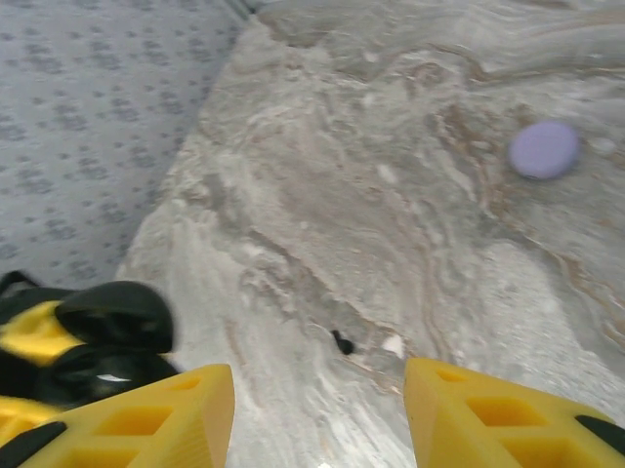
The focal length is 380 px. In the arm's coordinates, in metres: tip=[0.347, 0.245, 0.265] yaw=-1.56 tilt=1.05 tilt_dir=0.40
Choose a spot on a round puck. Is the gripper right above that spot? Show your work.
Round puck: at (544, 150)
Spot straight below the gripper: (507, 411)
Error right in the image ≈ 0.077 m
Error up in the image ≈ 0.187 m
Image right, in the arm's axes = (cos(yaw), sin(yaw)) = (cos(-1.56), sin(-1.56)) = (0.011, -1.000)
Image up, in the arm's axes = (-sin(yaw), cos(yaw)) = (1.000, 0.011)
Move = error right × image right + error up × image up = 0.077 × (0.011, -1.000) + 0.187 × (1.000, 0.011) = (0.188, -0.075) m
Goal = tip + move = (0.347, 0.245) + (0.188, -0.075) = (0.535, 0.170) m
Distance to move = √(0.188² + (-0.075)²) = 0.202 m
Lined up (within 0.02 m)? 0.202 ≥ 0.02, so no
